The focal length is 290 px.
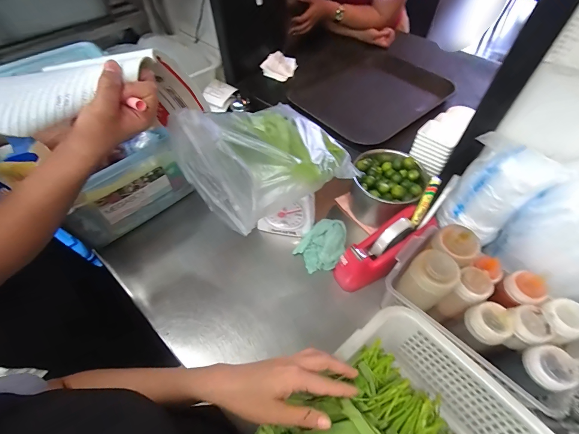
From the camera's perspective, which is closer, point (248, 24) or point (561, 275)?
point (561, 275)

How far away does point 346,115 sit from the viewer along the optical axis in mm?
889

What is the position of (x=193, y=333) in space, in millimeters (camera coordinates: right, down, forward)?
(-177, 216, 527)

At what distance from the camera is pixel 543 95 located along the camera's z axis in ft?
1.392

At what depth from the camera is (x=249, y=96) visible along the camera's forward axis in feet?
2.866

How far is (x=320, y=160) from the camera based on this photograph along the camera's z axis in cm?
45.7

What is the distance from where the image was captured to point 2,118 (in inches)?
12.33

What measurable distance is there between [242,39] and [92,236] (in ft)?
2.215

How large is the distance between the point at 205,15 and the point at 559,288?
3.313ft

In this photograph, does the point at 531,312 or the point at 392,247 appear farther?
the point at 392,247

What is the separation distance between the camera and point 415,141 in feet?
2.050

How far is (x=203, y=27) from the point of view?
854mm

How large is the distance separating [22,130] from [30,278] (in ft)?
1.863

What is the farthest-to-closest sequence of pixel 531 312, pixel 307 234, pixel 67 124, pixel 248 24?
pixel 248 24 > pixel 307 234 > pixel 531 312 > pixel 67 124

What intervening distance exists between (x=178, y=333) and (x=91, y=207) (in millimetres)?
286

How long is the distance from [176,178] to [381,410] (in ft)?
1.889

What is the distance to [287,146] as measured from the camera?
468 millimetres

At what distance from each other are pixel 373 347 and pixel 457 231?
0.701ft

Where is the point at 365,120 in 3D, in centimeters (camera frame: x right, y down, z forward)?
(23.9, -30.3, 89.3)

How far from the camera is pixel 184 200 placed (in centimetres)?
71.1

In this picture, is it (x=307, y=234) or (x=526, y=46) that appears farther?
(x=307, y=234)

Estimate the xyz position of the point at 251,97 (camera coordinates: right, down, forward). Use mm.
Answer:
(-118, -367, 876)

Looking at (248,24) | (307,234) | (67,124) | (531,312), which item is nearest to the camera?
(67,124)
